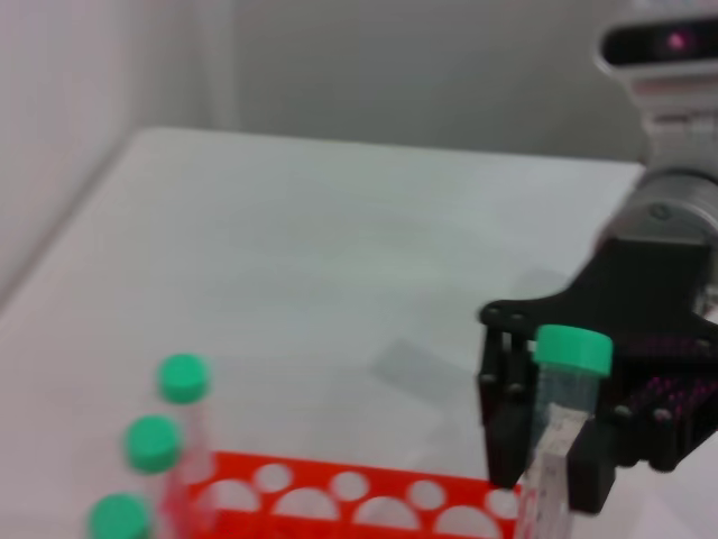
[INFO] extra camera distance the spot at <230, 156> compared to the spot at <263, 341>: 22.7 centimeters.
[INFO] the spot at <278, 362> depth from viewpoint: 47.0 centimeters.
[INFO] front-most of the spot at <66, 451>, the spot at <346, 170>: The spot at <66, 451>.
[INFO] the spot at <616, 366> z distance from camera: 24.8 centimeters.
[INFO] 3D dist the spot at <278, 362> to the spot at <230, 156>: 31.4 centimeters.
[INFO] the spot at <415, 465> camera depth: 40.6 centimeters.
